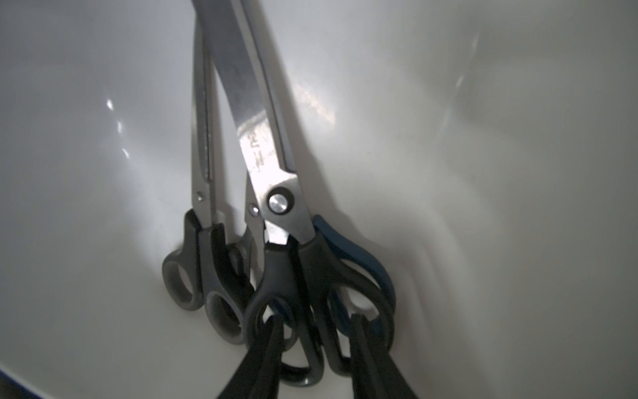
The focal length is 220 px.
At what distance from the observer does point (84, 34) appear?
0.288ft

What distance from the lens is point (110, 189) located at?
0.11m

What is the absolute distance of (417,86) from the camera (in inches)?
2.89

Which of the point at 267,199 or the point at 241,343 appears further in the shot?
the point at 241,343

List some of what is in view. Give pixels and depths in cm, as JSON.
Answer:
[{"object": "dark blue handle", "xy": [359, 255], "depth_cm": 9.8}]

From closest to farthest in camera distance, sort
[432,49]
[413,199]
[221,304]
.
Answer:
[432,49] → [413,199] → [221,304]

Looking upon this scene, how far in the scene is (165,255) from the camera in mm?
128

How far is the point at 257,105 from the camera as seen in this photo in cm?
7.9

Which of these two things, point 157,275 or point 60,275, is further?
point 157,275

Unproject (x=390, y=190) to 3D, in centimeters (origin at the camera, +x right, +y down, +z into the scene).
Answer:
(3.1, -0.4, 9.1)

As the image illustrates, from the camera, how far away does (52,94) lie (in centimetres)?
9.2

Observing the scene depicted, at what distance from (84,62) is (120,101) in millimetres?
16

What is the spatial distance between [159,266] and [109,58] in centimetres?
9.7

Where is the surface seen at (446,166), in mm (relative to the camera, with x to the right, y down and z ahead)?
(48, -11, 82)

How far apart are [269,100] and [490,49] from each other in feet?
0.23

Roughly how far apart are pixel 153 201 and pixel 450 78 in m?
0.14

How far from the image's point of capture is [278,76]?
8.2 cm

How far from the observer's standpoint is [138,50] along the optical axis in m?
0.09
